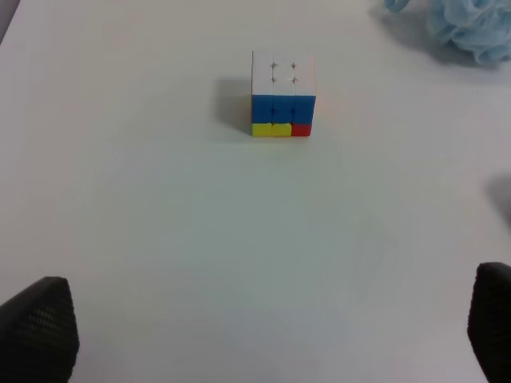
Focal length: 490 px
fingertips to the cube @ (283,95), forward component along the approach axis only? Measure in meters. A rough figure will do.
Answer:
0.31
How far do I need to slide sideways to line up with the cube @ (283,95)? Measure in meters. A rough figure will do.
Answer:
right: 0.02
